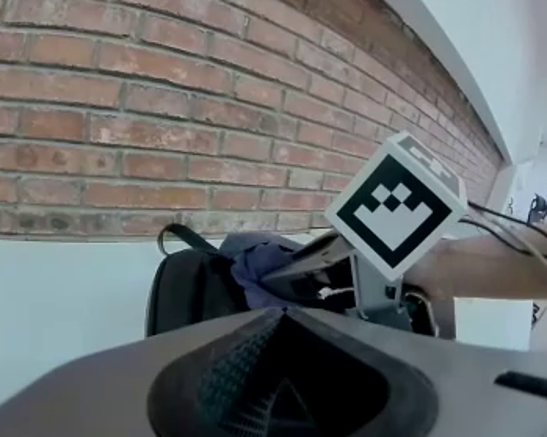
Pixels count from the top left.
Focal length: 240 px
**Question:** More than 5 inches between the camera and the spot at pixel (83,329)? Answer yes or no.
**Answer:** yes

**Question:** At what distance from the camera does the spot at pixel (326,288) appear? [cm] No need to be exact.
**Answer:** 19 centimeters

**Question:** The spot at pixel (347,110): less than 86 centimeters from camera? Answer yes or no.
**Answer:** yes

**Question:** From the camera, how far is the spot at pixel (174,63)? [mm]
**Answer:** 340 millimeters

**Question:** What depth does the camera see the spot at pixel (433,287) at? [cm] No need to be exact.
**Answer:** 16 centimeters

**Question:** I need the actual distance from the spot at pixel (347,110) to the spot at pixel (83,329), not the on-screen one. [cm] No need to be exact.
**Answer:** 70 centimeters

